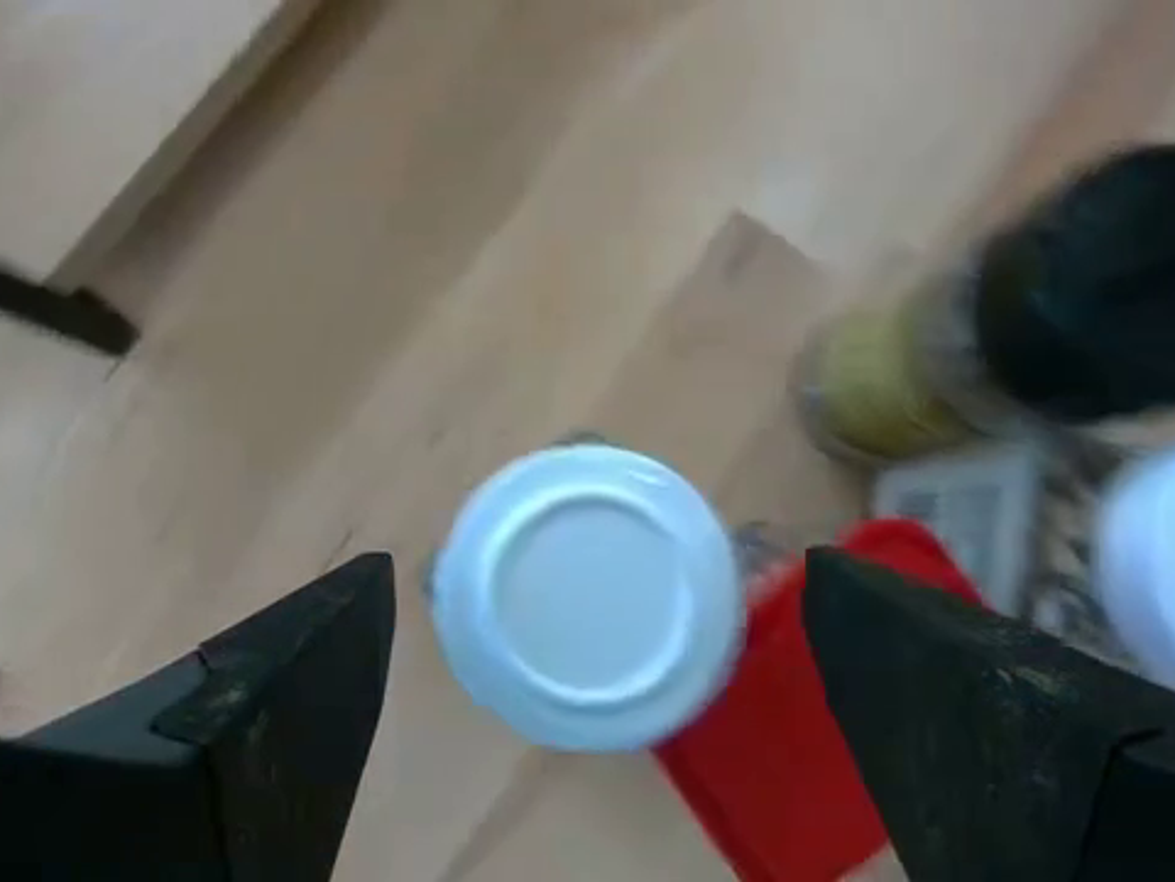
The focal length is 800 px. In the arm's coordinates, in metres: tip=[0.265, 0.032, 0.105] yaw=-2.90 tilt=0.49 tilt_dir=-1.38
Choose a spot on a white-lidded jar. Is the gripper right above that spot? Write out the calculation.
White-lidded jar: at (583, 596)
Spot straight below the gripper: (583, 583)
Offset right in the image ≈ 0.000 m
Offset up in the image ≈ -0.002 m
Image right, in the arm's axes = (cos(yaw), sin(yaw)) = (cos(-2.90), sin(-2.90)) = (-0.971, -0.239)
Image up, in the arm's axes = (-sin(yaw), cos(yaw)) = (0.239, -0.971)
Move = offset right · image right + offset up · image up = 0.000 · (-0.971, -0.239) + (-0.002) · (0.239, -0.971) = (0.000, 0.002) m
Goal = tip + move = (0.265, 0.032) + (0.000, 0.002) = (0.265, 0.034) m
Distance to move = √(0.000² + 0.002²) = 0.002 m
Lined up (within 0.02 m)? 0.002 < 0.02, so yes
